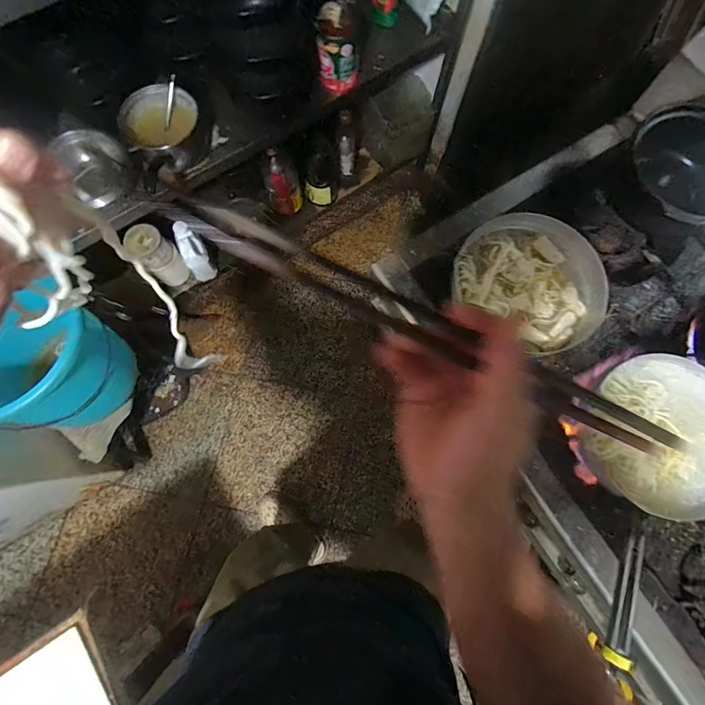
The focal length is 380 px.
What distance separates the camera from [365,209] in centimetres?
157.7

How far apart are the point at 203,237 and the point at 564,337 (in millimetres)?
1053

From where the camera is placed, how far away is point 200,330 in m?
1.424

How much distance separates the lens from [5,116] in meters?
0.665

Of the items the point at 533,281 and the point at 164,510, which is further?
the point at 164,510

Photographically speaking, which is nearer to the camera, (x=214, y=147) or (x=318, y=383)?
(x=214, y=147)

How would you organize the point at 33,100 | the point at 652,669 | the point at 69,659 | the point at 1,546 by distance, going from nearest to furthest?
the point at 652,669
the point at 33,100
the point at 69,659
the point at 1,546

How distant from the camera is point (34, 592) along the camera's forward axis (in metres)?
1.315

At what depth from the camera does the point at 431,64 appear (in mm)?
1181

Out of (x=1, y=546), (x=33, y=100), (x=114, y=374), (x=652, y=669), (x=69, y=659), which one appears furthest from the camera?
(x=1, y=546)

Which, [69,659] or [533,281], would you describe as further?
[69,659]

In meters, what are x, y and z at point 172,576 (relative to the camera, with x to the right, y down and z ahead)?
(-0.604, 0.755, 1.287)

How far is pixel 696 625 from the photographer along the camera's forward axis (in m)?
0.613

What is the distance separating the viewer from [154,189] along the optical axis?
92.7 centimetres

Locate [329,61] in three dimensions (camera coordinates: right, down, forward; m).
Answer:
(-0.055, -0.692, 0.912)

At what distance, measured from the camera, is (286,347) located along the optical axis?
4.852ft

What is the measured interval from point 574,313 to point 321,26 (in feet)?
2.774

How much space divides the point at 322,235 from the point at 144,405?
93.4 centimetres

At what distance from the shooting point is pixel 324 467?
1389 mm

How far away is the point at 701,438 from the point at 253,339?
1289 mm

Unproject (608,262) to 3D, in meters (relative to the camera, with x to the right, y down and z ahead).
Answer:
(0.523, -0.184, 0.782)

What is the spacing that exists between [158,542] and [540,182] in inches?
61.45

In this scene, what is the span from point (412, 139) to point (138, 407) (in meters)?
1.390
